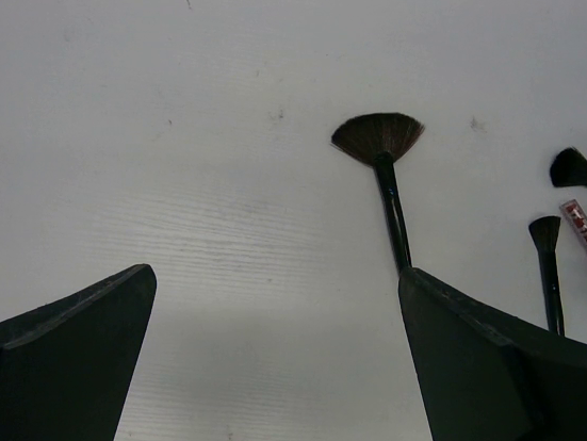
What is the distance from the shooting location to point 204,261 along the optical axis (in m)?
0.336

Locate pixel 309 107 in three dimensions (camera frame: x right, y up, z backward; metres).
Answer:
(0.014, 0.101, -0.374)

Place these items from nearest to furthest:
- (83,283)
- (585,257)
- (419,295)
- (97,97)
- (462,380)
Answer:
(462,380) → (419,295) → (83,283) → (97,97) → (585,257)

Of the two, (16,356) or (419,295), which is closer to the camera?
(16,356)

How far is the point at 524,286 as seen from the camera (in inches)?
15.11

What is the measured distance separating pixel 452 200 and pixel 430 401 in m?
0.297

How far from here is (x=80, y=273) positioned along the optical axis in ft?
1.044

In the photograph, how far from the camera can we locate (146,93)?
350 millimetres

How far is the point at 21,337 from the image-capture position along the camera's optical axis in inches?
3.21

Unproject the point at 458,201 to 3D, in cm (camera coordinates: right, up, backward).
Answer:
(15.3, 1.7, -38.5)

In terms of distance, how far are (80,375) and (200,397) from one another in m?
0.243

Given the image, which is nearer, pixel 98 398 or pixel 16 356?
pixel 16 356

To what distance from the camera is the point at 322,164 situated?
368 millimetres

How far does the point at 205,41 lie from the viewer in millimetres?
367

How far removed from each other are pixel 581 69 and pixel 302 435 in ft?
1.496

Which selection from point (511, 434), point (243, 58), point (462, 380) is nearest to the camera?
point (511, 434)

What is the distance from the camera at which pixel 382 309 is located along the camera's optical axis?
356 mm

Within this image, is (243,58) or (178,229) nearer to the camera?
(178,229)

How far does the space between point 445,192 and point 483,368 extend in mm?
322

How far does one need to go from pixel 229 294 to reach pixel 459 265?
0.678 feet

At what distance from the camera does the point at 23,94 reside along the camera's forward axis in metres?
0.332

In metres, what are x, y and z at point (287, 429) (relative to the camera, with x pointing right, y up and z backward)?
(-0.005, -0.166, -0.326)

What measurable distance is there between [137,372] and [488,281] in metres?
0.310
